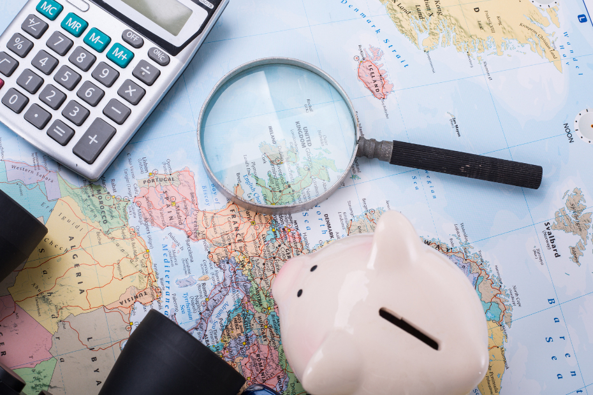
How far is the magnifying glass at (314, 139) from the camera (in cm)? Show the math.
Edges: (229, 198), (542, 167)
True span ≈ 15.9 cm
Span in pixels = √((542 - 229)² + (198 - 167)²) = 315 px
Focal length ≈ 1090 px
Depth = focal length × true span / span in pixels = 1090 × 15.9 / 315 = 55.0 cm
